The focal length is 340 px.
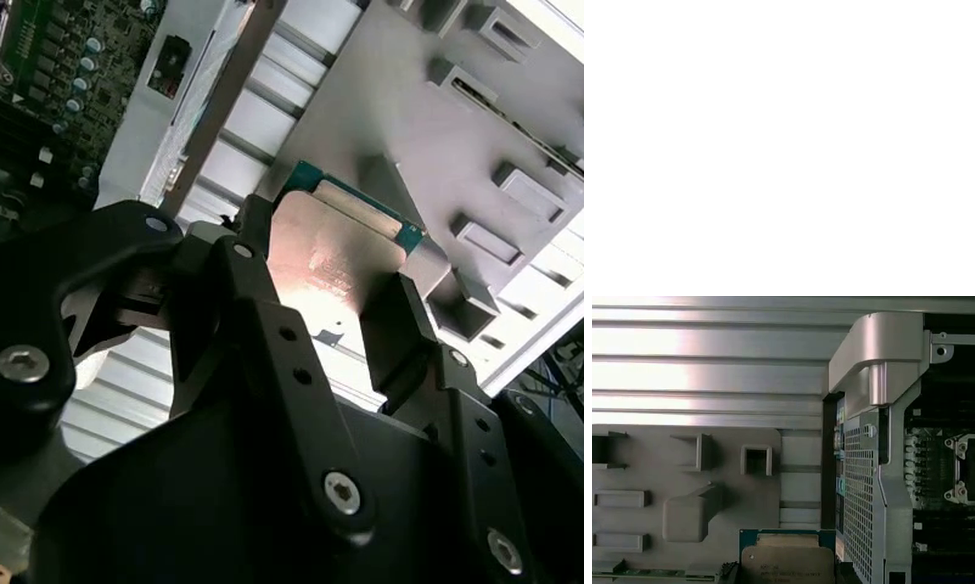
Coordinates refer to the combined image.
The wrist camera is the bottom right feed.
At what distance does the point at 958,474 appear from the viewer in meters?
0.35

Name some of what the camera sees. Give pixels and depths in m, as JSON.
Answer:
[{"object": "grey fixture plate", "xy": [680, 508], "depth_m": 0.222}]

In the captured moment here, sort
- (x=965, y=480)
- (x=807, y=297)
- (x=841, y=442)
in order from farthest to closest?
1. (x=807, y=297)
2. (x=965, y=480)
3. (x=841, y=442)

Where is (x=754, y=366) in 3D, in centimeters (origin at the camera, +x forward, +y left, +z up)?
(37.5, 3.2, 8.3)

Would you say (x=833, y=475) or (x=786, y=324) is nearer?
(x=833, y=475)

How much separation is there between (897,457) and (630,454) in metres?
0.28

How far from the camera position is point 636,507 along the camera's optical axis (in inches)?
14.00

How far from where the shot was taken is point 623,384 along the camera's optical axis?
1.211 ft

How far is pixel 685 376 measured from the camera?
14.64 inches

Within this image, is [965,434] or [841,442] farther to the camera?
[965,434]

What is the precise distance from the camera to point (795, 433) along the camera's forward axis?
374 mm

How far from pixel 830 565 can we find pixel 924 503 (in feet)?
0.78

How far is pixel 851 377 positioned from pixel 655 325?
0.798ft

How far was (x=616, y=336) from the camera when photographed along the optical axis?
0.37 m

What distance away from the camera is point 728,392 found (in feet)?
1.22

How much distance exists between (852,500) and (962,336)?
0.480 feet

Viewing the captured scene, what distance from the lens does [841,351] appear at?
0.26 m

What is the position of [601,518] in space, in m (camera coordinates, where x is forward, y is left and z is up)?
(0.353, 0.200, -0.086)
